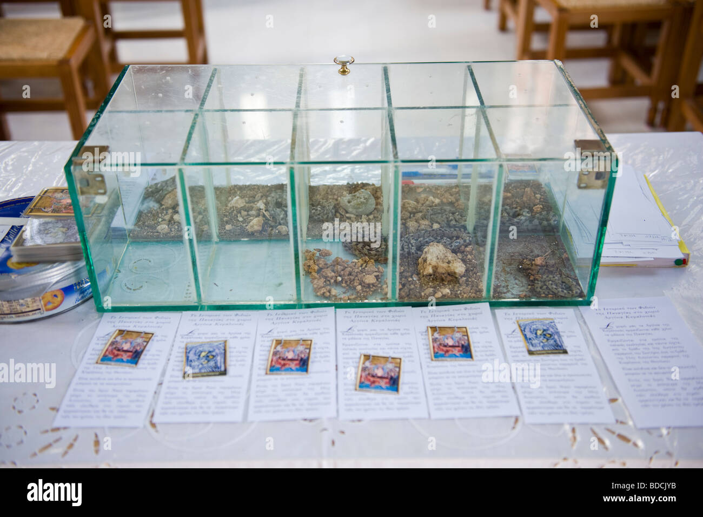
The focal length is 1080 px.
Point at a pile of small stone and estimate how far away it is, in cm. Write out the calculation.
Position in the image: (343, 276)
Endpoints: (303, 267), (387, 287)
Apparent size = √((387 − 303)² + (287 − 267)²) = 86 px
Real size ≈ 10.1 cm
Distance from the camera = focal length × real size ÷ apparent size = 1080 × 10.1 ÷ 86 = 126.8 cm
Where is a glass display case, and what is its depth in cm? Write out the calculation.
Position in the image: (344, 188)
Endpoints: (70, 188), (614, 183)
Apparent size = √((614 − 70)² + (188 − 183)²) = 544 px
Real size ≈ 64.1 cm
Distance from the camera = focal length × real size ÷ apparent size = 1080 × 64.1 ÷ 544 = 127.3 cm
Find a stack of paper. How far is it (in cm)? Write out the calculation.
Position in the image: (628, 226)
Endpoints: (566, 203), (689, 254)
Apparent size = √((689 − 566)² + (254 − 203)²) = 133 px
Real size ≈ 16.5 cm
Distance from the camera = focal length × real size ÷ apparent size = 1080 × 16.5 ÷ 133 = 134.0 cm
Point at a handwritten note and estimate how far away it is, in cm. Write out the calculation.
Position in the image: (117, 378)
Endpoints: (78, 426), (165, 312)
Apparent size = √((165 − 78)² + (426 − 312)²) = 143 px
Real size ≈ 15.5 cm
Distance from the camera = focal length × real size ÷ apparent size = 1080 × 15.5 ÷ 143 = 117.1 cm
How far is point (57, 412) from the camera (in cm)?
113.1
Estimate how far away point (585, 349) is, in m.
1.19
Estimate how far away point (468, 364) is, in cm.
117.5
